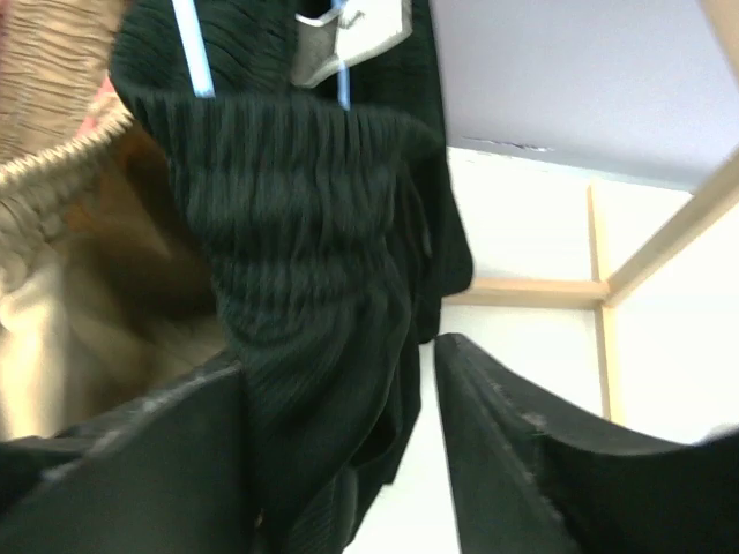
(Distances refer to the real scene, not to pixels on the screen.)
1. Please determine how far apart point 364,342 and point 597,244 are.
My estimate is 0.489 metres.
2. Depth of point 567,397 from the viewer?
Looks like 0.492 metres.
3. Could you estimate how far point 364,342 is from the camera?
Point 364,342 sits about 0.109 metres away.
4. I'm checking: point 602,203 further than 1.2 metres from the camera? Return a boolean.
false
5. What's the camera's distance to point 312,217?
Roughly 0.098 metres.
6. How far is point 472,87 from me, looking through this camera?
About 0.520 metres from the camera.
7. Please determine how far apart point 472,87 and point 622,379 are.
I'd say 0.333 metres.
